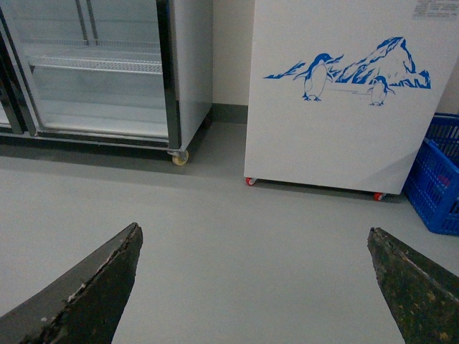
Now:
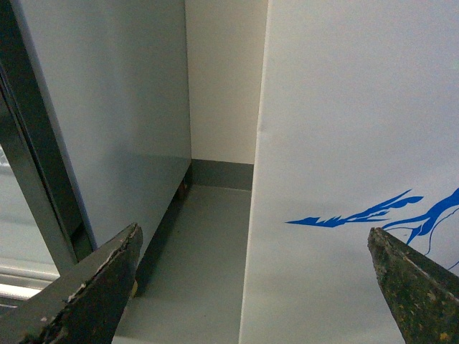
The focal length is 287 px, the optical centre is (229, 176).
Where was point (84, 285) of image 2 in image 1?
on the gripper
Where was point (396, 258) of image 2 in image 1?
on the gripper
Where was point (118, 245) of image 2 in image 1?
on the gripper
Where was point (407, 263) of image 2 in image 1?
on the gripper
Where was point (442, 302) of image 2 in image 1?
on the gripper
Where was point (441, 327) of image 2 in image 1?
on the gripper
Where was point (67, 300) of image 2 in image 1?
on the gripper
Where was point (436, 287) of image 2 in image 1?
on the gripper
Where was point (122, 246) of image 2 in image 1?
on the gripper
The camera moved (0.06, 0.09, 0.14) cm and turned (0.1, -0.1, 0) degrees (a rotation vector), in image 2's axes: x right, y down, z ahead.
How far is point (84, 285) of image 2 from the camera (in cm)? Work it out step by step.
Same point in image 1: it moves with the camera, so can't triangulate
Depth ≈ 6.8 cm
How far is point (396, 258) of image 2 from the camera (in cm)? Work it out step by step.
Same point in image 1: it moves with the camera, so can't triangulate
Depth ≈ 8.6 cm
